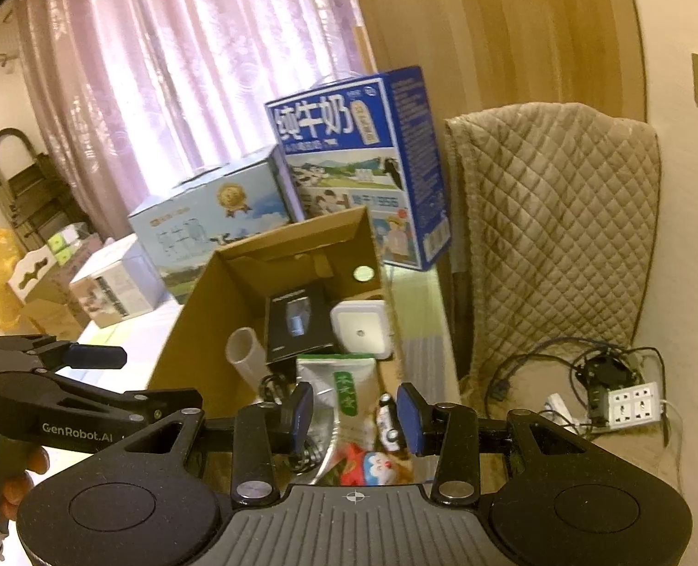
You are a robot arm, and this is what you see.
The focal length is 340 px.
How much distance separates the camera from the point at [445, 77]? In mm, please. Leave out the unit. 454
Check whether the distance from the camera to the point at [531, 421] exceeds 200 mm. no
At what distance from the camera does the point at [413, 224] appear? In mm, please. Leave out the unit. 448
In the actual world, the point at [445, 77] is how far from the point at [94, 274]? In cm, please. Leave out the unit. 73
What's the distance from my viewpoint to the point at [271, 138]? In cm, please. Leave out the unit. 136
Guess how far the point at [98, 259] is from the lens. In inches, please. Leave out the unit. 24
